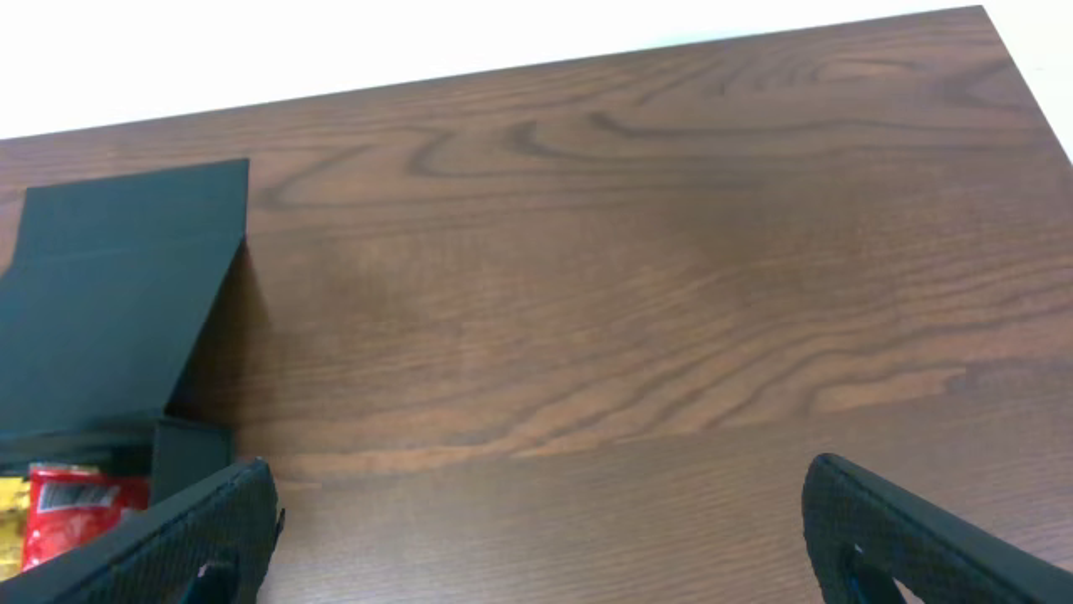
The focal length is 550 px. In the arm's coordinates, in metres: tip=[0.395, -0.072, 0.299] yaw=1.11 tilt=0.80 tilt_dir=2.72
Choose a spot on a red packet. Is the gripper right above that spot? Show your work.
Red packet: at (84, 500)
Spot straight below the gripper: (552, 509)
Offset right in the image ~ -0.306 m
Offset up in the image ~ 0.002 m
Image right, in the arm's axes = (cos(yaw), sin(yaw)) = (cos(1.11), sin(1.11)) = (0.445, 0.896)
Image up, in the arm's axes = (-sin(yaw), cos(yaw)) = (-0.896, 0.445)
Move = offset right * image right + offset up * image up = -0.306 * (0.445, 0.896) + 0.002 * (-0.896, 0.445) = (-0.138, -0.273) m
Target = tip + move = (0.395, -0.072) + (-0.138, -0.273) = (0.257, -0.345) m
Distance to move = sqrt((-0.138)**2 + (-0.273)**2) = 0.306 m
Lined up (within 0.02 m)? 0.306 >= 0.02, so no
